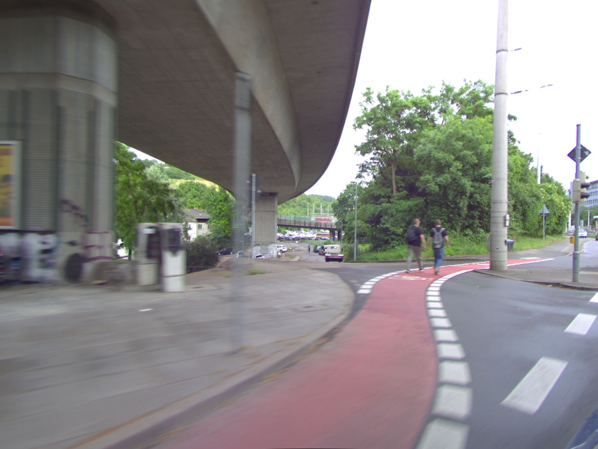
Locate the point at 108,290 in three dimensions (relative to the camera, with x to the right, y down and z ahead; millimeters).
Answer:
(-3925, 1322, 7874)

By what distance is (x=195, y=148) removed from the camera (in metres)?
26.0

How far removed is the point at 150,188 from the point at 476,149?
31.8m

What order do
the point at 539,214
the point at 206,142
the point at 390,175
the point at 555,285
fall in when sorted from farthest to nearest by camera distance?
1. the point at 539,214
2. the point at 390,175
3. the point at 206,142
4. the point at 555,285

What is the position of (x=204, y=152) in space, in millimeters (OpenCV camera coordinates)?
(-6953, -5097, 27715)

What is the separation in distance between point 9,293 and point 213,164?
2686 cm

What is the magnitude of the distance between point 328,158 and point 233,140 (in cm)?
2440

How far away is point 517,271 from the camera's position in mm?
12413

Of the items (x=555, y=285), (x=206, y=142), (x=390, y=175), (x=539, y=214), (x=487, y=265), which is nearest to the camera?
(x=555, y=285)

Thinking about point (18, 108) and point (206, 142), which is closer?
point (18, 108)

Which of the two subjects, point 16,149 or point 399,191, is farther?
point 399,191

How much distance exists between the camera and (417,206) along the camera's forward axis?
1038 inches

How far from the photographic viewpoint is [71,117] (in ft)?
28.3

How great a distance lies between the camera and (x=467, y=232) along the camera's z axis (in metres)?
24.2

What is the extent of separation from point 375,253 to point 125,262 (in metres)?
18.6

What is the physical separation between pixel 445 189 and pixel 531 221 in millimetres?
9451

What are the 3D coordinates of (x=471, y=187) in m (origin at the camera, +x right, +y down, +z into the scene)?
(11.13, -2.31, 23.46)

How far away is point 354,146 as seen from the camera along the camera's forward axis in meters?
31.9

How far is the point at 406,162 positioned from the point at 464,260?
1777 centimetres

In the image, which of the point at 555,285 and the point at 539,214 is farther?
the point at 539,214

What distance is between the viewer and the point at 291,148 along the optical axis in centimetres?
3074

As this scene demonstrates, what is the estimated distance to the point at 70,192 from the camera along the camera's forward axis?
8629 mm

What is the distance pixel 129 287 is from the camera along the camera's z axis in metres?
8.01
